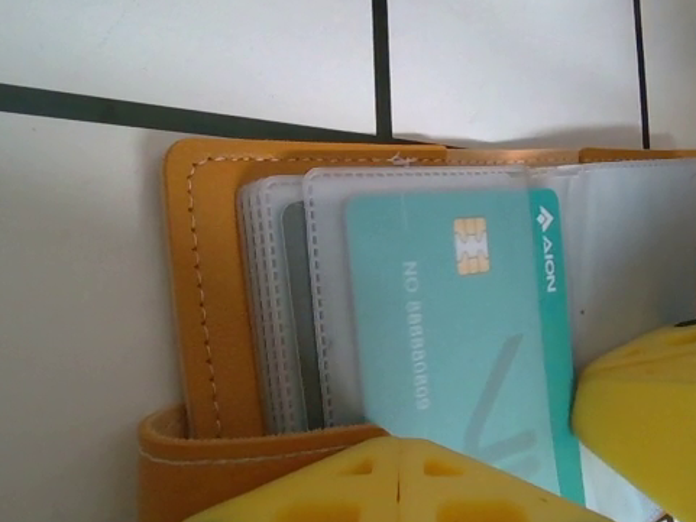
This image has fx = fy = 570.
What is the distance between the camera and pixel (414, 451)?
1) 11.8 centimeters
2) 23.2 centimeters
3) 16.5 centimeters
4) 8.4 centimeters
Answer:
4
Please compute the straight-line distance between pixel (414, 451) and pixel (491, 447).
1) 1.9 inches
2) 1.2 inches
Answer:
2
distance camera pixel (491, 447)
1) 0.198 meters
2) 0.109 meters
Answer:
2
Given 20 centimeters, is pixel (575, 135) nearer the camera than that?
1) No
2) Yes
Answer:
2
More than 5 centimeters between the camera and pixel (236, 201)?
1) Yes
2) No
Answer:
1
